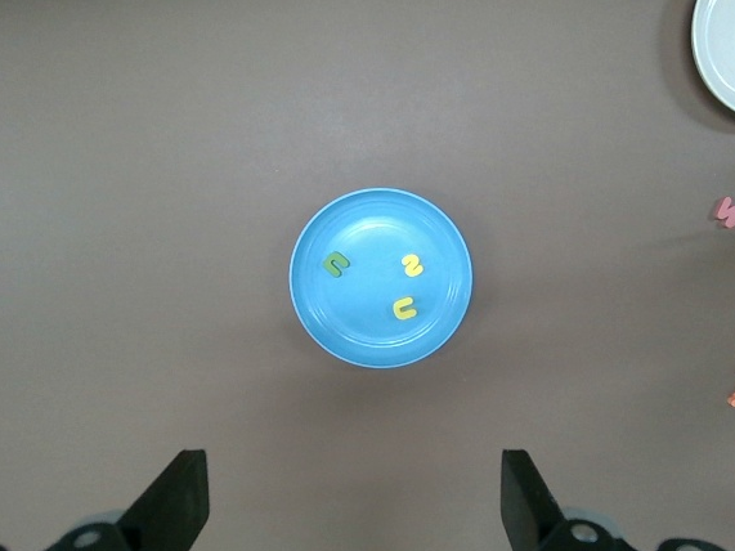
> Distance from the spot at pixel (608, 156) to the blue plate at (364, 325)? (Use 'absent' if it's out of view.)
13.0 inches.
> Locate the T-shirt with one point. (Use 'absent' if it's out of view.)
absent
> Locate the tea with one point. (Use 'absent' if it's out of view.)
absent
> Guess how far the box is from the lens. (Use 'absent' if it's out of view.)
absent
